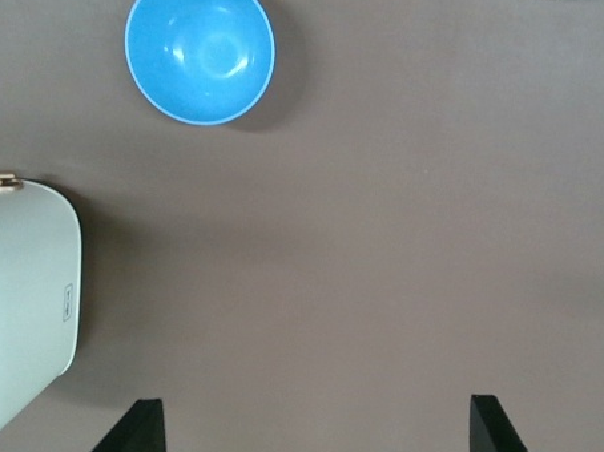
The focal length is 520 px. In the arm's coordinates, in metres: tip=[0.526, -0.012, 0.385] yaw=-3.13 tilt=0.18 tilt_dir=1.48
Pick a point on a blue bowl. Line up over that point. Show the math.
Blue bowl: pixel (198, 39)
Spot straight below the gripper: (348, 172)
Error right in the image ≈ -0.142 m
Error up in the image ≈ 0.137 m
Image right, in the arm's axes = (cos(yaw), sin(yaw)) = (cos(-3.13), sin(-3.13)) = (-1.000, -0.012)
Image up, in the arm's axes = (-sin(yaw), cos(yaw)) = (0.012, -1.000)
Move = error right · image right + error up · image up = -0.142 · (-1.000, -0.012) + 0.137 · (0.012, -1.000) = (0.144, -0.135) m
Goal = tip + move = (0.526, -0.012) + (0.144, -0.135) = (0.670, -0.147) m
Distance to move = √(0.144² + (-0.135)²) = 0.197 m
Lined up already (within 0.02 m)? 0.197 ≥ 0.02, so no
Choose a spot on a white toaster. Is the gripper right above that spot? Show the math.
White toaster: pixel (0, 233)
Spot straight below the gripper: (348, 172)
Error right in the image ≈ -0.299 m
Error up in the image ≈ -0.025 m
Image right, in the arm's axes = (cos(yaw), sin(yaw)) = (cos(-3.13), sin(-3.13)) = (-1.000, -0.012)
Image up, in the arm's axes = (-sin(yaw), cos(yaw)) = (0.012, -1.000)
Move = error right · image right + error up · image up = -0.299 · (-1.000, -0.012) + (-0.025) · (0.012, -1.000) = (0.299, 0.029) m
Goal = tip + move = (0.526, -0.012) + (0.299, 0.029) = (0.825, 0.017) m
Distance to move = √(0.299² + 0.029²) = 0.300 m
Lined up (within 0.02 m)? 0.300 ≥ 0.02, so no
